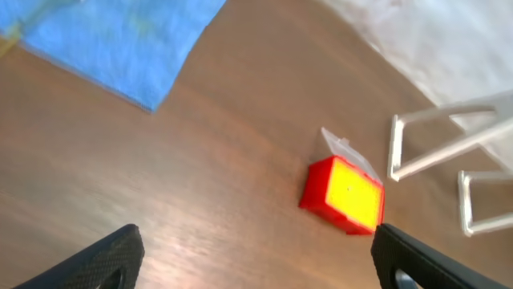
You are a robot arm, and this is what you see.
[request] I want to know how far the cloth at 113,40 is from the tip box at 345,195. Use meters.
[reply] ~0.390 meters
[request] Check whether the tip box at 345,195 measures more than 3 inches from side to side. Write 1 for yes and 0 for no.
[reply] 1
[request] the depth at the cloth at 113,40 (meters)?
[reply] ~0.338 meters
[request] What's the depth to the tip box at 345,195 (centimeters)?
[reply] ~39.3 centimeters
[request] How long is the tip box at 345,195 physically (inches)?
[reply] ~5.5 inches
